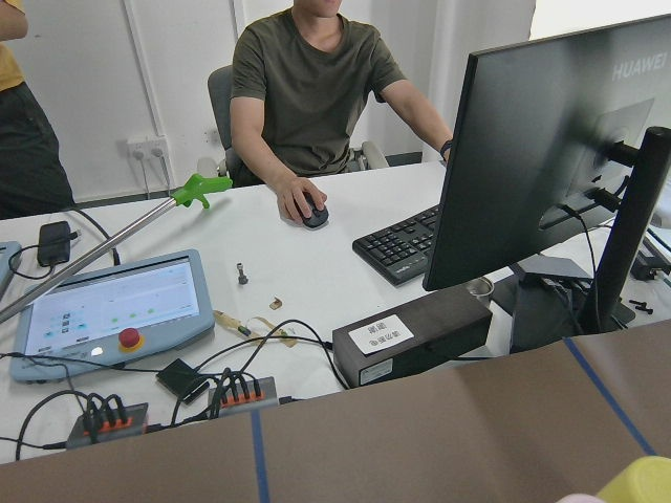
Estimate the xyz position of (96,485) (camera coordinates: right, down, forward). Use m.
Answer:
(-0.241, 0.238, 0.486)

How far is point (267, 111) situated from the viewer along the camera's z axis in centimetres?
137.2

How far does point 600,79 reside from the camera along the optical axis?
54.9 cm

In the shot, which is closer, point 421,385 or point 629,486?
point 629,486

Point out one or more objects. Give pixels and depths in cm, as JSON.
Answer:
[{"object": "red button", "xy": [129, 339], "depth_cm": 71.3}, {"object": "monitor", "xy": [545, 158], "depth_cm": 58.6}]

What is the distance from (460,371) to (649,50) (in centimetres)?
43.9

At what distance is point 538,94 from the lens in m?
0.514

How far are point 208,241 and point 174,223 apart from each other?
0.108 meters

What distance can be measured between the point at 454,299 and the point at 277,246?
0.379m

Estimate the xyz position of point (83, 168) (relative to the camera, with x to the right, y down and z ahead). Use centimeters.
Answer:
(-117.6, -38.0, 224.9)

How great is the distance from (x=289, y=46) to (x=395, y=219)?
2.061 ft

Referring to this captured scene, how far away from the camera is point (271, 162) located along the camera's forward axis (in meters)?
1.151

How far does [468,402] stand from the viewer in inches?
21.75

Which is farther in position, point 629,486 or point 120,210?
point 120,210

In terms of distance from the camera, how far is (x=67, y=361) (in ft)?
2.300

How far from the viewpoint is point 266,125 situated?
1.392 meters

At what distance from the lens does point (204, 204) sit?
1059mm

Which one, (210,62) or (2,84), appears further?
(210,62)
